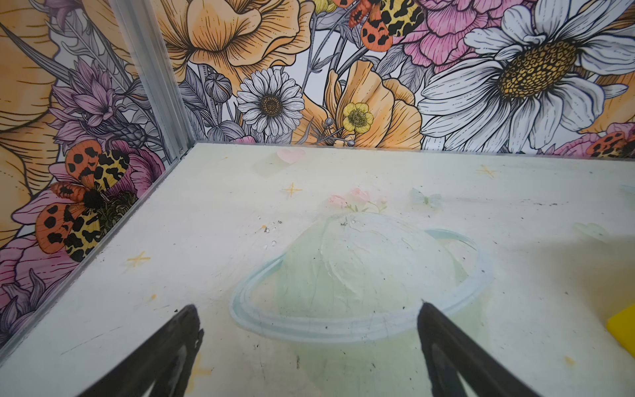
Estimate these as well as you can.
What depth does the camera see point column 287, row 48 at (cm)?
The depth is 37.0 cm.
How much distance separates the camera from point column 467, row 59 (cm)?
Approximately 36.2 cm.
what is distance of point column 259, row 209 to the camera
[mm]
About 304 mm from the camera.
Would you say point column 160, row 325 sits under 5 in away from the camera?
no
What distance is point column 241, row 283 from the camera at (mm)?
Close to 224 mm.
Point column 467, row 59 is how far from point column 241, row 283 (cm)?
roughly 45.5 cm
